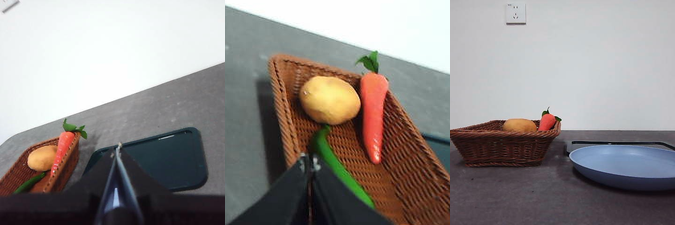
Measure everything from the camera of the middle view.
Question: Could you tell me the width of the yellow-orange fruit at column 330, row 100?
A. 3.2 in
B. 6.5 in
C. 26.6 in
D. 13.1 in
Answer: A

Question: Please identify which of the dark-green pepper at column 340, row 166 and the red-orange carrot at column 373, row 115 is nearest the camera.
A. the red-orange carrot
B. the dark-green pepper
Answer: B

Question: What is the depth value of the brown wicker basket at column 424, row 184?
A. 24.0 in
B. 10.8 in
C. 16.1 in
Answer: C

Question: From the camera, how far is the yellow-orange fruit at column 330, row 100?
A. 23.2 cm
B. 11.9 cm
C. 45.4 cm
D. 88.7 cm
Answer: C

